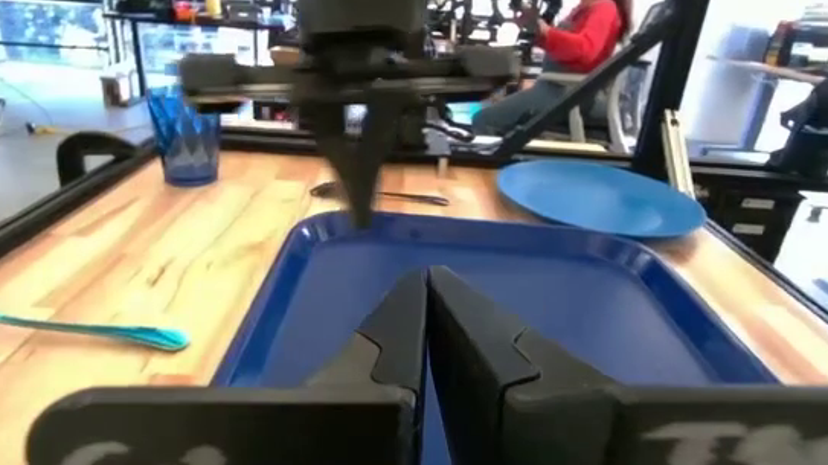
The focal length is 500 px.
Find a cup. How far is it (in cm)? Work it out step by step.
Location: (189, 137)
Edges: (157, 140), (218, 130)
Span in pixels = sqrt((218 - 157)^2 + (140 - 130)^2) = 62 px
Real span ≈ 7.3 cm
Distance = focal length * real span / span in pixels = 500 * 7.3 / 62 = 58.9 cm
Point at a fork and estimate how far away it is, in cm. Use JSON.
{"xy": [66, 323], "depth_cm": 34.8}
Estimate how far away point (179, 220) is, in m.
0.524
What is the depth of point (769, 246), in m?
0.754
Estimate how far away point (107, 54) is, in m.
4.309
